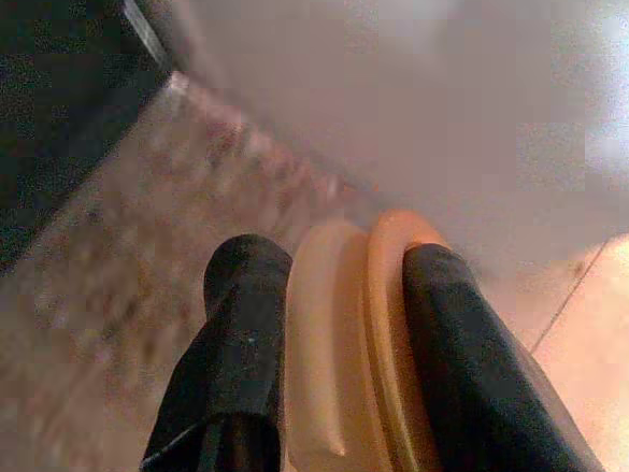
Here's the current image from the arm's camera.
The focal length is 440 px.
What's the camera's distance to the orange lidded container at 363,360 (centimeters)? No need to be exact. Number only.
7

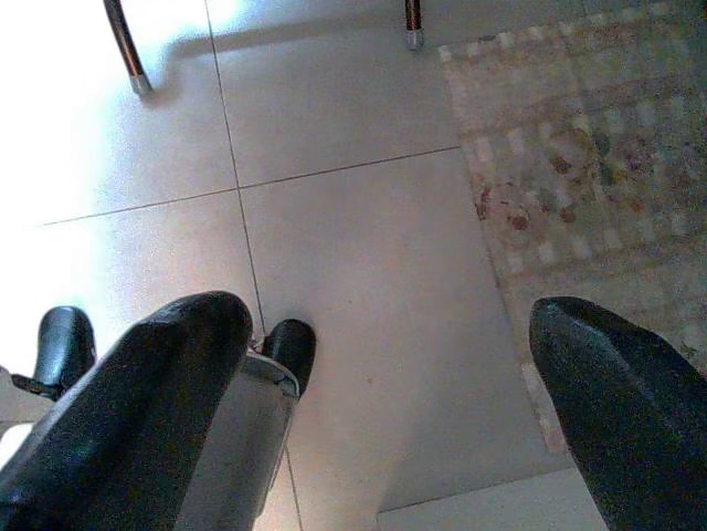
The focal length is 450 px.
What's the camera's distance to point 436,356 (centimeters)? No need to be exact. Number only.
65

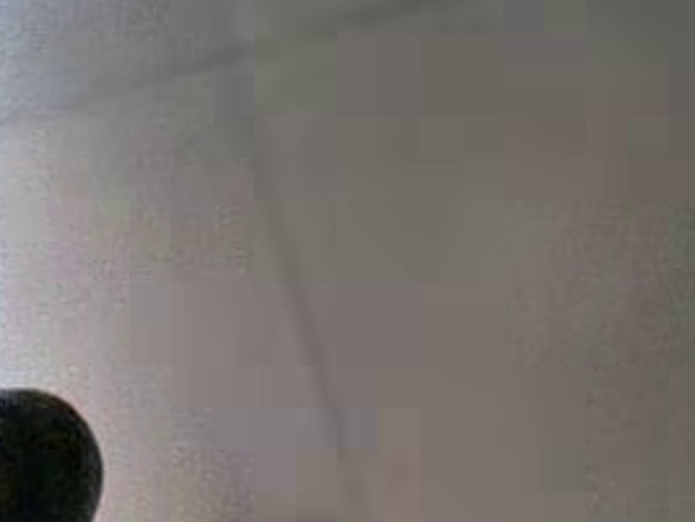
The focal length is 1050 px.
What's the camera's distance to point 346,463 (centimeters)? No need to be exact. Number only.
63

